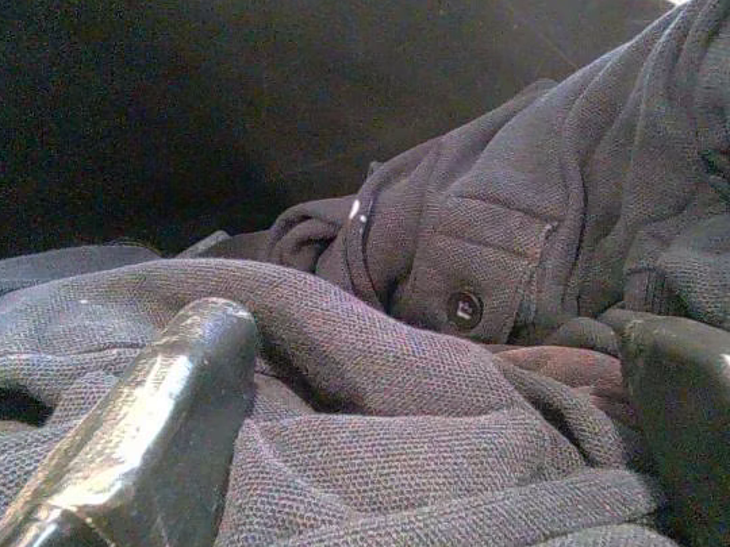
(1) How far does point (156, 280) lie from the point of view of this shot, in centimeters?
Solution: 11.9 centimetres or so.
(2) How far does point (642, 165) lie from the point of view of this shot, in centimeters?
Solution: 11.6 centimetres or so.
(3) How far does point (653, 359) lie from the point of view of this shot, in centimeters?
Solution: 8.7 centimetres or so.
(4) How far does point (485, 431) lie from the point of view of this shot, in centimeters?
Solution: 8.8 centimetres or so.
(5) How far does point (477, 516) lie from the point of view of this shot, in centimeters?
Solution: 7.3 centimetres or so.
(6) How far does point (699, 266) lie from the point of view of this shot, in centimeters?
Solution: 9.5 centimetres or so.
(7) What's the range from the camera to point (668, 392), in centimeters?
Solution: About 8.2 centimetres.
(8) Please estimate how far point (156, 280) lies from point (477, 516). Use centimeters.
Solution: Close to 8.2 centimetres.
